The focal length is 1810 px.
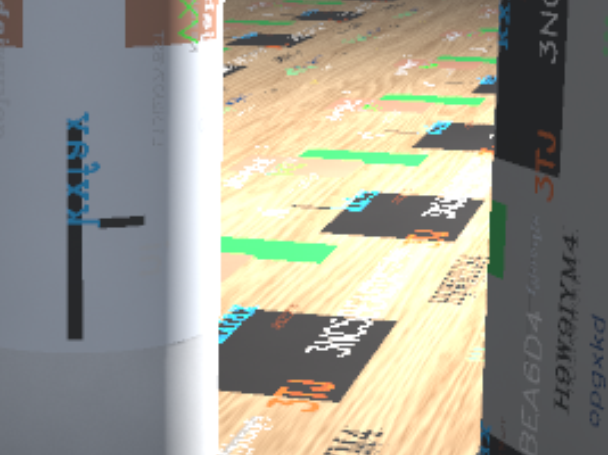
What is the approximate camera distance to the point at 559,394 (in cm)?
35.8

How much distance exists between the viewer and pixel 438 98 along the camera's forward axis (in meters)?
1.205

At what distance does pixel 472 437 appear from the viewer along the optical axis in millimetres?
519

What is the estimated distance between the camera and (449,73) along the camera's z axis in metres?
1.338
